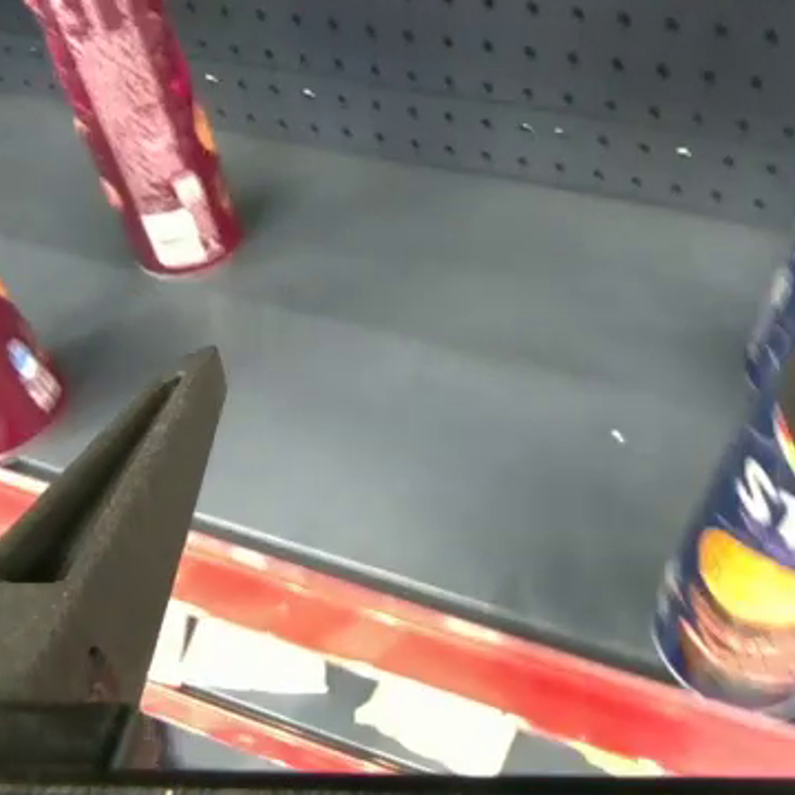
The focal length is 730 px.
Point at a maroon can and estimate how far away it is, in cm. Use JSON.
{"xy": [118, 56], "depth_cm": 31.5}
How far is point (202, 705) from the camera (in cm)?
67.8
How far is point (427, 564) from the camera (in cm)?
30.1
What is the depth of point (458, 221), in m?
0.454
